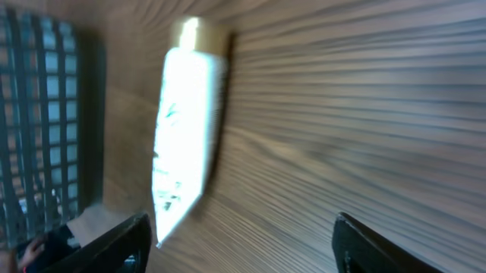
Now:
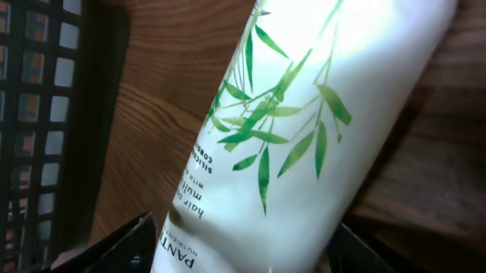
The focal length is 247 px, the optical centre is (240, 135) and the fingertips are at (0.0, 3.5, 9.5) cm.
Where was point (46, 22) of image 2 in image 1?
[56, 57]
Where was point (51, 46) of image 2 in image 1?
[61, 71]
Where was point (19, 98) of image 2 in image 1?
[48, 105]
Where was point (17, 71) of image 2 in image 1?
[44, 89]
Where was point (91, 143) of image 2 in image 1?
[94, 130]
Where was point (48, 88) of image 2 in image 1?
[63, 98]
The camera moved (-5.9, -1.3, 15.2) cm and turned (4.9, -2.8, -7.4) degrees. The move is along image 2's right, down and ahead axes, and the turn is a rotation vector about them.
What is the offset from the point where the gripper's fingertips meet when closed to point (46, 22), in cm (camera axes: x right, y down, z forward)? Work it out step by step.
In image 1: (56, 57)
Lens distortion: small
Corrected for the turn = (56, 57) rotated by (-4.9, 2.8, 7.4) degrees = (88, 61)
Disparity in x = 88 - 46 = 42 px
Pixels from centre = 88 - 240 = -152 px
Depth = (focal length * move right - pixels from centre * move ahead) / disparity = (247 * (-5.9) - (-152) * 15.2) / 42 = (-1457.3 - (-2310.4)) / 42 = 853.1 / 42 = 20.3 cm
Right of the camera ≈ -16.2 cm
Down from the camera ≈ -9.4 cm
From the fingertips = (right, down, depth) - fingertips = (-16.2, -9.4, 20.3) - (0.0, 3.5, 9.5) = (-16.2, -12.9, 10.8) cm
Between the fingers? no
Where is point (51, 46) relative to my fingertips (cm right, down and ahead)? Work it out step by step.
In image 1: (61, 71)
Lens distortion: small
Corrected for the turn = (61, 71) rotated by (-4.9, 2.8, 7.4) degrees = (90, 74)
Disparity in x = 90 - 51 = 39 px
Pixels from centre = 90 - 240 = -150 px
Depth = (focal length * move right - pixels from centre * move ahead) / disparity = (247 * (-5.9) - (-150) * 15.2) / 39 = (-1457.3 - (-2280)) / 39 = 822.7 / 39 = 21.1 cm
Right of the camera ≈ -16.4 cm
Down from the camera ≈ -7.7 cm
From the fingertips = (right, down, depth) - fingertips = (-16.4, -7.7, 21.1) - (0.0, 3.5, 9.5) = (-16.4, -11.2, 11.6) cm
Between the fingers? no
